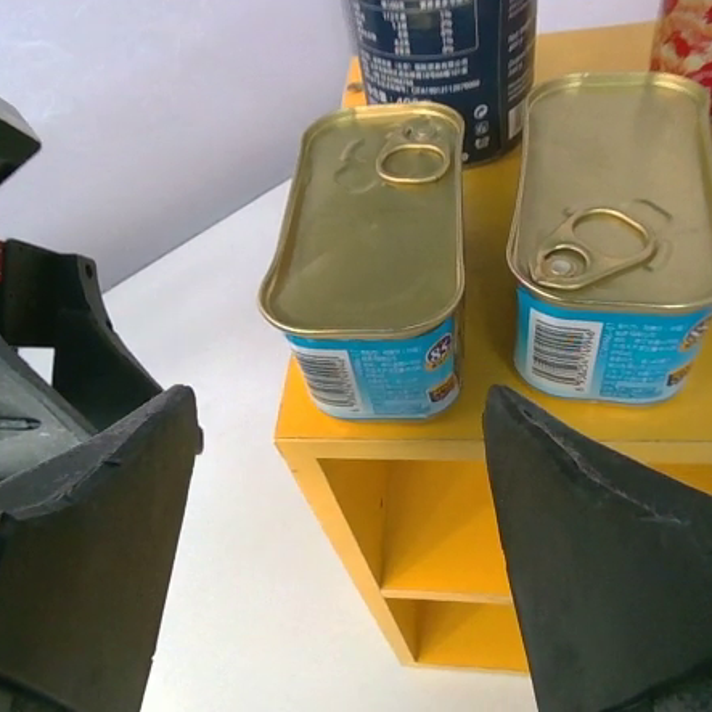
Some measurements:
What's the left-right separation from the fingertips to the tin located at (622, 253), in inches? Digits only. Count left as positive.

-3

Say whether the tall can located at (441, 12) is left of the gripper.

No.

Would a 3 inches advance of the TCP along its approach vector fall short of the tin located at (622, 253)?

No.

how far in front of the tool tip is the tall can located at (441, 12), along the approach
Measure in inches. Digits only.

5

